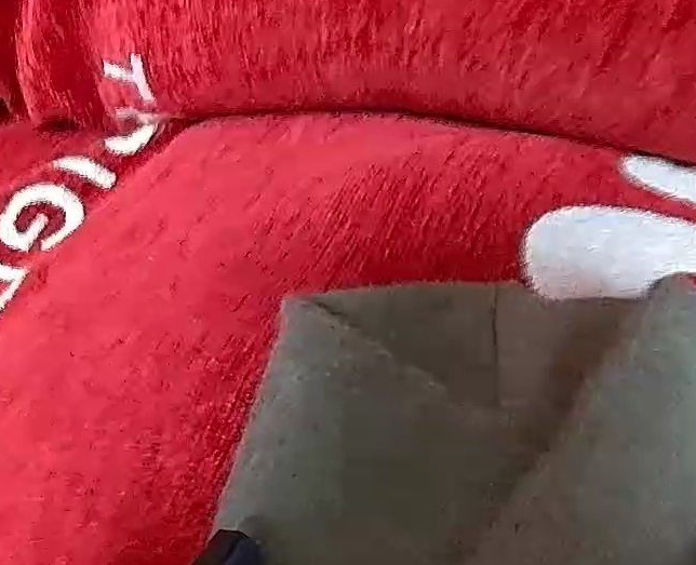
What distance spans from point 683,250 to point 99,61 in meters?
0.223

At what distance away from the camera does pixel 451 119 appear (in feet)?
0.725

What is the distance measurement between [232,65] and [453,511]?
163mm

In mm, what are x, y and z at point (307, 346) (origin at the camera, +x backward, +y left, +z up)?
(-137, 8, -13)

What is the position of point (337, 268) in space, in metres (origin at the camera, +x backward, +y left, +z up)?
(-0.186, 0.003, 0.004)

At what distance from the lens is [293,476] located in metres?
0.124

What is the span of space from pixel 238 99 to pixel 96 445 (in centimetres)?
13.2

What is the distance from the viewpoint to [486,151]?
8.19 inches

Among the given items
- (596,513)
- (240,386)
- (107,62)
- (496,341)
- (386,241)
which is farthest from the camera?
(107,62)

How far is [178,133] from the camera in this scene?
0.270 metres

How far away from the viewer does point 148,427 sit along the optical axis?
16.3 cm

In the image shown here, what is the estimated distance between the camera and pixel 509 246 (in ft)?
0.602

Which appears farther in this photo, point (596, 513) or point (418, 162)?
point (418, 162)

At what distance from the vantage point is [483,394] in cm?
13.3

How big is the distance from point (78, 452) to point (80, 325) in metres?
0.047

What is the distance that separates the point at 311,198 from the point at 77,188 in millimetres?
110

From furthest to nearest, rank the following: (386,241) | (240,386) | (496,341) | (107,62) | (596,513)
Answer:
(107,62) → (386,241) → (240,386) → (496,341) → (596,513)

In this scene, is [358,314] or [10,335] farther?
[10,335]

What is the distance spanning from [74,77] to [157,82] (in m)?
0.044

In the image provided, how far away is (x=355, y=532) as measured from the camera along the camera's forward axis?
11.8cm

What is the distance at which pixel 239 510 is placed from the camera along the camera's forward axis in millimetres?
122

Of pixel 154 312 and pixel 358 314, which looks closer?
pixel 358 314

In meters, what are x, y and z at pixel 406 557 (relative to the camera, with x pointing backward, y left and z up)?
(-0.114, -0.010, -0.050)
